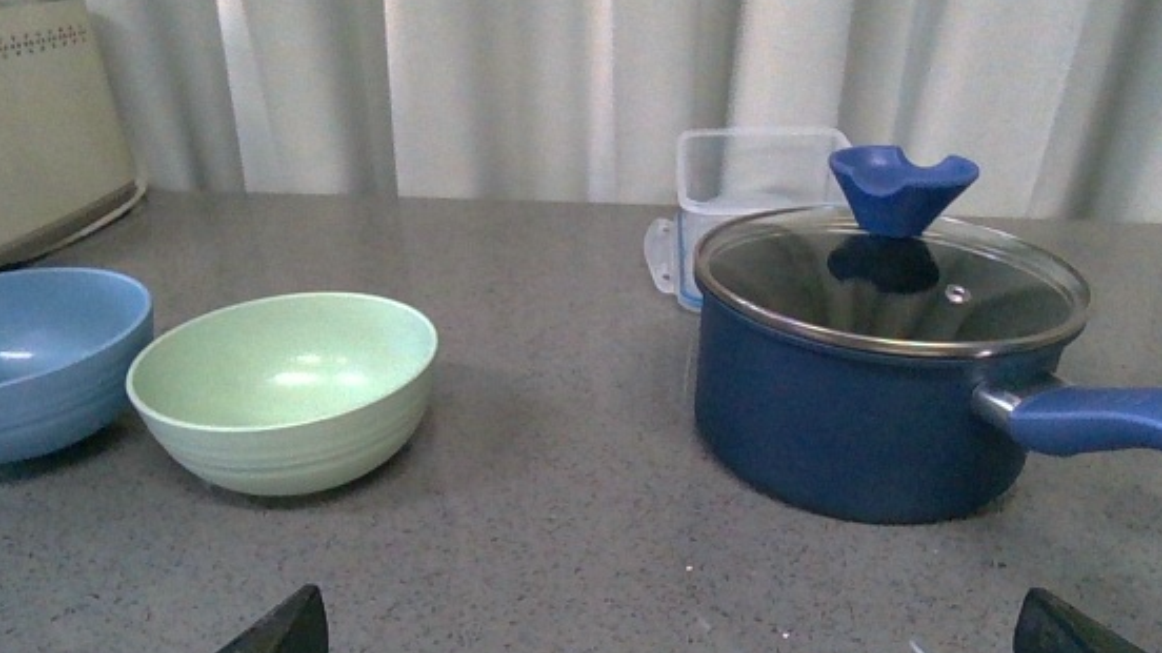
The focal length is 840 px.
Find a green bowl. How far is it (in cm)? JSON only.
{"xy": [283, 394], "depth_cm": 44.0}
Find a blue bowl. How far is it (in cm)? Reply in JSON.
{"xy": [22, 352], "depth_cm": 45.4}
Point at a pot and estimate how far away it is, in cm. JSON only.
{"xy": [876, 384], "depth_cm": 32.8}
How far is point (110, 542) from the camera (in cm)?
35.7
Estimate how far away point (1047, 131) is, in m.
0.708
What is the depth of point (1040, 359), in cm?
32.5
